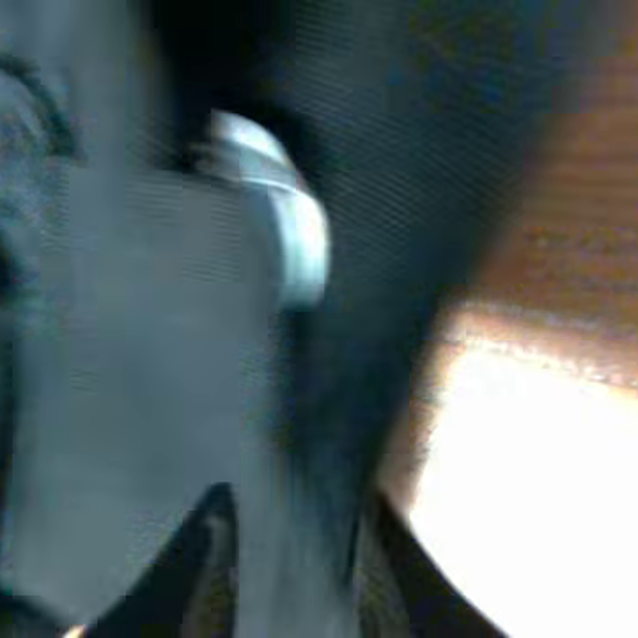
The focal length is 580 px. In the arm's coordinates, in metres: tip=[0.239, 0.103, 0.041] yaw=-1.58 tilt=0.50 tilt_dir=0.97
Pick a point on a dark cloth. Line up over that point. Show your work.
Dark cloth: pixel (80, 445)
Going straight down, the gripper lands at: (372, 433)
Error right in the picture ~ -0.080 m
Error up in the picture ~ -0.013 m
Picture right, in the arm's axes = (cos(yaw), sin(yaw)) = (cos(-1.58), sin(-1.58)) = (-0.009, -1.000)
Picture up, in the arm's axes = (-sin(yaw), cos(yaw)) = (1.000, -0.009)
Move = error right * picture right + error up * picture up = -0.080 * (-0.009, -1.000) + (-0.013) * (1.000, -0.009) = (-0.012, 0.080) m
New position = tip + move = (0.239, 0.103) + (-0.012, 0.080) = (0.227, 0.183) m
Length of the move = sqrt((-0.012)**2 + 0.080**2) = 0.081 m
Lined up already (within 0.02 m)? 0.081 >= 0.02, so no
